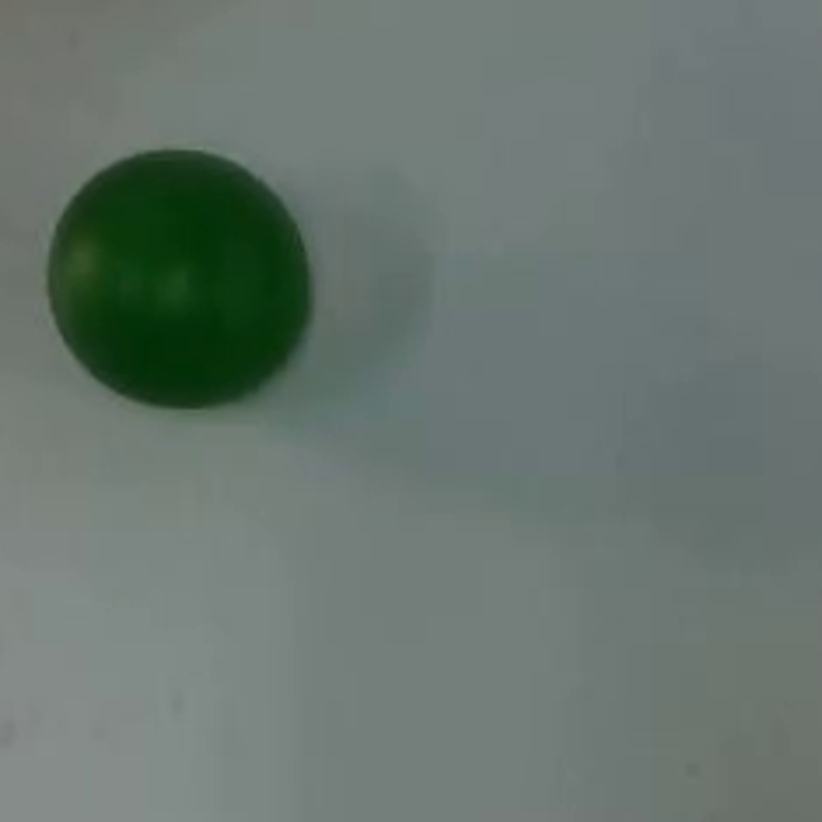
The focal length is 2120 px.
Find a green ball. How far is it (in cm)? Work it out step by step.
Pixel: (176, 260)
Endpoints: (50, 279), (309, 279)
Apparent size = 309 − 50 = 259 px
True size ≈ 4.4 cm
Depth = focal length × true size ÷ apparent size = 2120 × 4.4 ÷ 259 = 36.0 cm
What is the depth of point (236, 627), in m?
0.378
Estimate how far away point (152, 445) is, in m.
0.387
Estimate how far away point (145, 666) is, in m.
0.376
